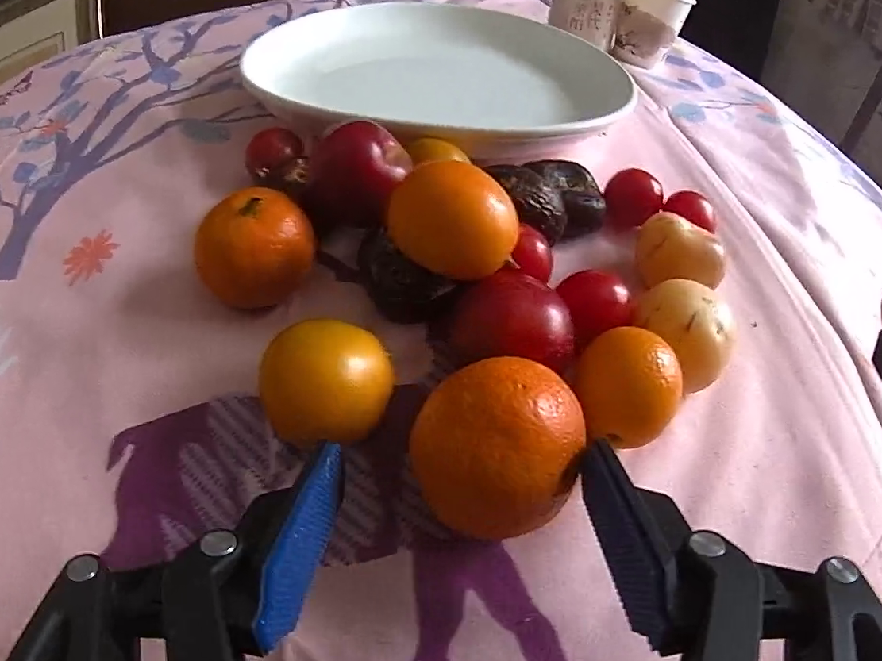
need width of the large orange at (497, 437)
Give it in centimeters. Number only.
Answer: 4.0
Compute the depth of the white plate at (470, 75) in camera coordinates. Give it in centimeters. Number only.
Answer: 32.1
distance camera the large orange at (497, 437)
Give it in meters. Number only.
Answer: 0.107
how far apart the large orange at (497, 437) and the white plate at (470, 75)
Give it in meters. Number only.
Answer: 0.299
